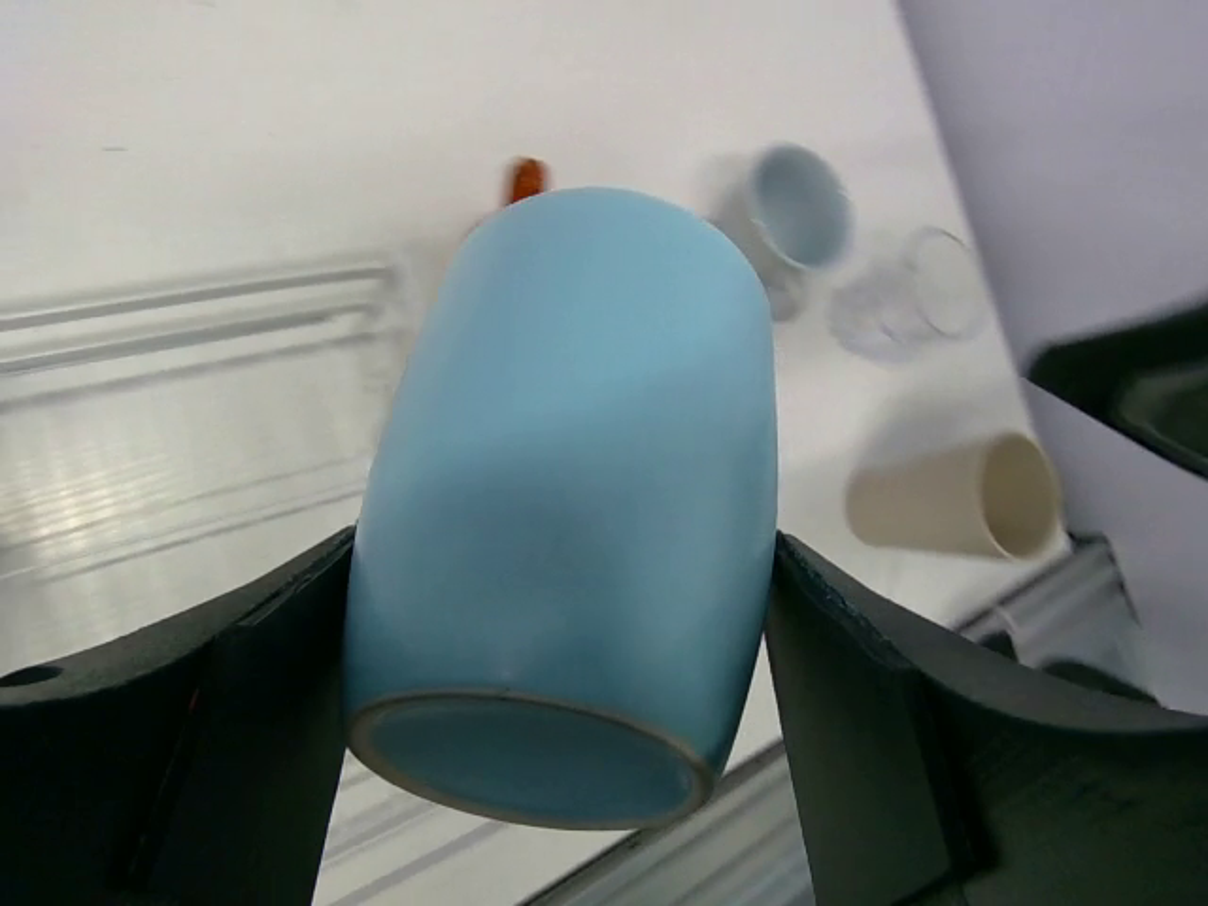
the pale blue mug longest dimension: 11.9 cm
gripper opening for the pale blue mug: 6.7 cm
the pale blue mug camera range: 10.2 cm
